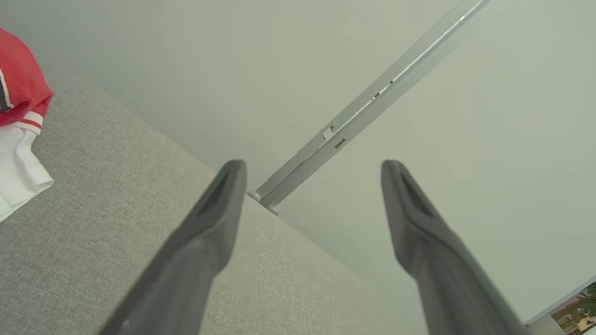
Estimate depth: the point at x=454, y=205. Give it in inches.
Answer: 37.8 inches
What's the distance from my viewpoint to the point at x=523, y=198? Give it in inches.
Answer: 38.3 inches
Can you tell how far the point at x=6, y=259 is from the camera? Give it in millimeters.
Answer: 220 millimeters
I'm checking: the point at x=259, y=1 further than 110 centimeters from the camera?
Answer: no
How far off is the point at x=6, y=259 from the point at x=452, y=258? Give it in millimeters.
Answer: 272 millimeters
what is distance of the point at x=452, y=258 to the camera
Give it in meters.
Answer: 0.074 meters
